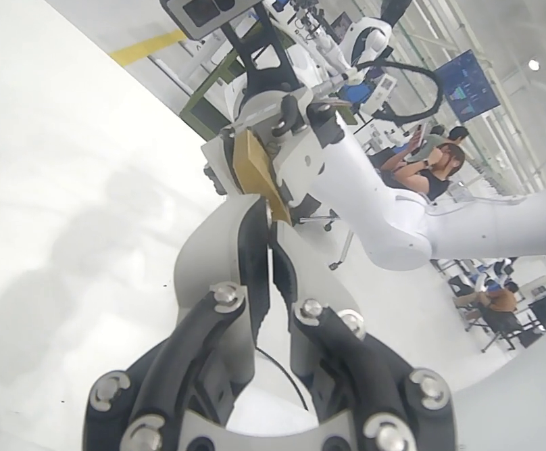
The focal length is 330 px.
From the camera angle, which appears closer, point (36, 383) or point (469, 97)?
point (36, 383)

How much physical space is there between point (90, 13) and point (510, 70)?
5.127m

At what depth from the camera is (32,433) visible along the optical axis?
0.730ft

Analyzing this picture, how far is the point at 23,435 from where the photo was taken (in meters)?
0.218

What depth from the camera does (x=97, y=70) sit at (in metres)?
0.531

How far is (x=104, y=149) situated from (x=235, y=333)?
1.442 ft

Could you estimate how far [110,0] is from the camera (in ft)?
7.297

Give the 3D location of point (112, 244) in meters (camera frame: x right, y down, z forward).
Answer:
(-0.184, 0.022, 0.370)

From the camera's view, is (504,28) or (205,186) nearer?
(205,186)

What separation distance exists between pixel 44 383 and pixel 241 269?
0.246 m

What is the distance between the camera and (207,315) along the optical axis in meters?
0.086

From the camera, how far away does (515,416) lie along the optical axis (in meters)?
0.297

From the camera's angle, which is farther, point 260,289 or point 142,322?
point 142,322

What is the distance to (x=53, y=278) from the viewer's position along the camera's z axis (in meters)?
0.298

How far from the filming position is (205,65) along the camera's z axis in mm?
2443

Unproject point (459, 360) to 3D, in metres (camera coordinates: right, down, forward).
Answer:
(2.090, 1.511, 3.505)

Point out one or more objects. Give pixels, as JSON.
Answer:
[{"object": "key", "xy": [271, 218]}]

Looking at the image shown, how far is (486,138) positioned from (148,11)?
15.486ft
